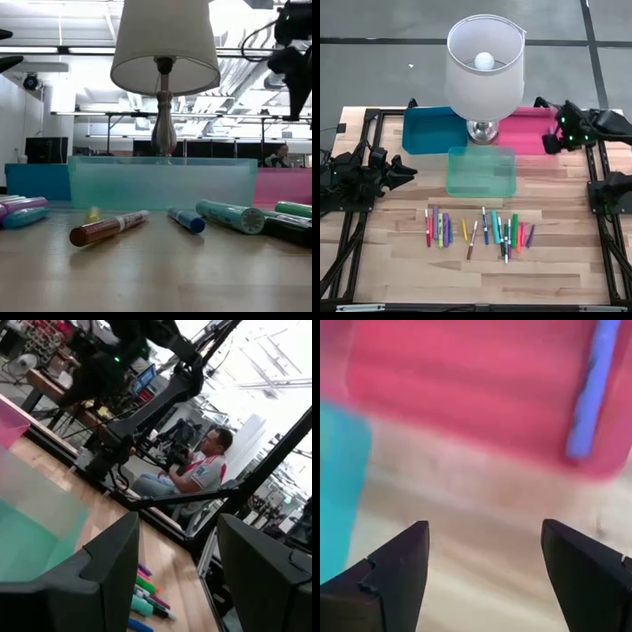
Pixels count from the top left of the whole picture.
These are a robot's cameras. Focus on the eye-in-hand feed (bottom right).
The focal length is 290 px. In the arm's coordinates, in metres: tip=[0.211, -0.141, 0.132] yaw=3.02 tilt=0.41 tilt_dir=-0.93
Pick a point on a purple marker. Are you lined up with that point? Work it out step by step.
Purple marker: pixel (591, 393)
Going straight down, the gripper lands at: (523, 492)
Gap right in the image ≈ 0.050 m
Gap up in the image ≈ 0.077 m
Image right, in the arm's axes = (cos(yaw), sin(yaw)) = (cos(3.02), sin(3.02)) = (-0.993, 0.121)
Image up, in the arm's axes = (-sin(yaw), cos(yaw)) = (-0.121, -0.993)
Move = gap right × image right + gap up × image up = 0.050 × (-0.993, 0.121) + 0.077 × (-0.121, -0.993) = (-0.059, -0.070) m
Target = tip + move = (0.211, -0.141) + (-0.059, -0.070) = (0.152, -0.211) m
Length of the move = √((-0.059)² + (-0.070)²) = 0.092 m
Lined up (within 0.02 m)? 0.092 ≥ 0.02, so no
